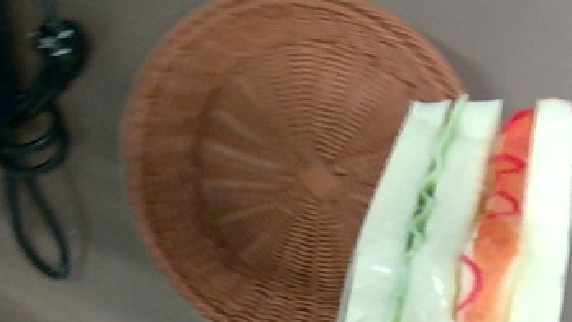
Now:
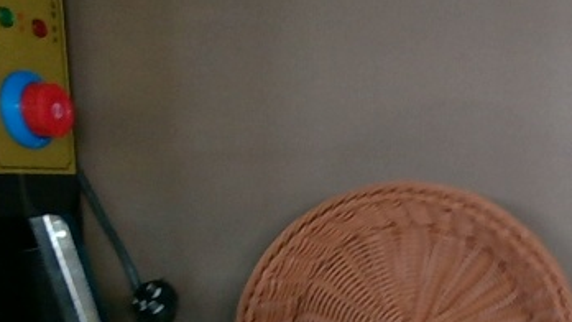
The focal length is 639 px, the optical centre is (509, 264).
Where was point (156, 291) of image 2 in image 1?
[65, 32]
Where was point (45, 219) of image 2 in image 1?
out of view
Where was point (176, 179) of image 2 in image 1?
out of view
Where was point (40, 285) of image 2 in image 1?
out of view
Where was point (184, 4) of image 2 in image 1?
out of view
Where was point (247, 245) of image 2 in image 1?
[174, 14]
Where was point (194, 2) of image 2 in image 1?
out of view
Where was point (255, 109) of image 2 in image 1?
out of view
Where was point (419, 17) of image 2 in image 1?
out of view
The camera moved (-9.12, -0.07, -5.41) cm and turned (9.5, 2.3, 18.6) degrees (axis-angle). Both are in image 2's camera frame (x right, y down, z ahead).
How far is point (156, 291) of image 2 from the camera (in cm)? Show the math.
Same point in image 1: (65, 32)
Lens distortion: small
Corrected for the turn = (65, 32) rotated by (-9.5, -2.3, -18.6) degrees = (4, 295)
Shift in x = 4 − 156 = -152 px
Pixels from centre = 4 − 509 = -505 px
Depth = (focal length × move right − pixels from centre × move ahead) / shift = (639 × (-9.12) − (-505) × (-5.41)) / (-152) = (-5827.68 − 2732.05) / (-152) = -8559.73 / (-152) = 56.3 cm
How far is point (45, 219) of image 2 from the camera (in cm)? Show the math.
Same point in image 1: out of view, so can't triangulate
Depth ≈ 46.4 cm
